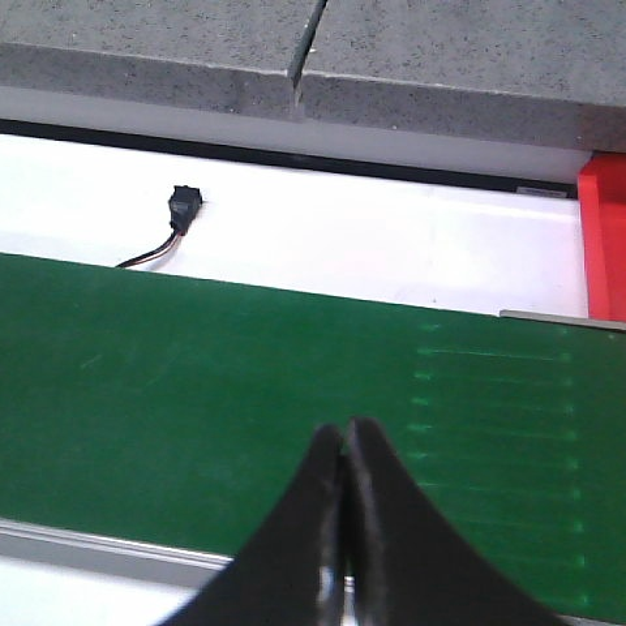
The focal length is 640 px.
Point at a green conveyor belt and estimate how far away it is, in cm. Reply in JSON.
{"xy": [133, 404], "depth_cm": 32.4}
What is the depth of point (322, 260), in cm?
47.2
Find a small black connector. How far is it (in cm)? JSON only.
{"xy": [185, 201], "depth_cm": 48.8}
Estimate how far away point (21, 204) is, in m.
0.505
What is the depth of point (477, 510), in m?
0.293
